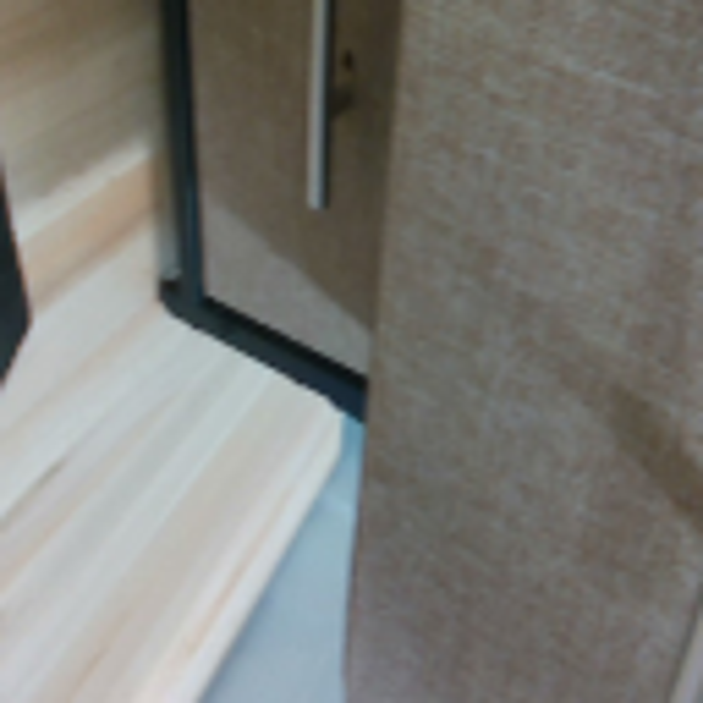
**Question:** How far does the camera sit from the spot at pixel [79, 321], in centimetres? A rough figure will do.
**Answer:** It's 42 centimetres away.

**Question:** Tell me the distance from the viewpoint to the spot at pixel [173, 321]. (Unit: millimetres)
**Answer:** The depth is 501 millimetres.

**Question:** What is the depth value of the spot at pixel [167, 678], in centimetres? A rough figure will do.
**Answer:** Depth: 60 centimetres.

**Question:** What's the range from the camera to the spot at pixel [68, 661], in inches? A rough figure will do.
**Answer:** 18 inches from the camera.

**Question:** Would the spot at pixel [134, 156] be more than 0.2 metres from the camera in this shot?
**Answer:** Yes.

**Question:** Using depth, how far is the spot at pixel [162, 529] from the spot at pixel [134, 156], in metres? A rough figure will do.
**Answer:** Best guess: 0.23 metres.

